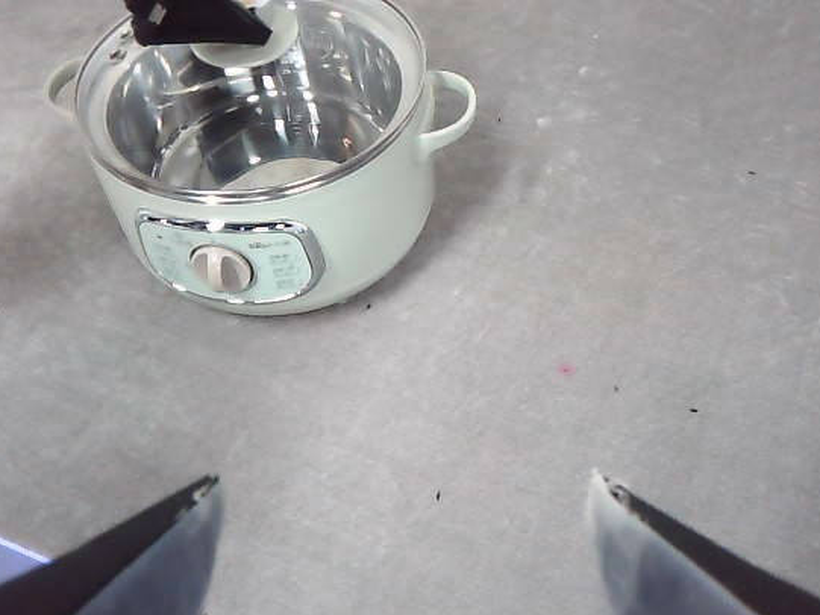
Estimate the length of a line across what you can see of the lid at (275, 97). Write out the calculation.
Real size: about 23.3 cm
Opposite edges: (81, 123), (422, 79)
Apparent size = sqrt((422 - 81)^2 + (123 - 79)^2) = 344 px
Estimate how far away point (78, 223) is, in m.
0.587
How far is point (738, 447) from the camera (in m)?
0.453
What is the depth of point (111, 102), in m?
0.488
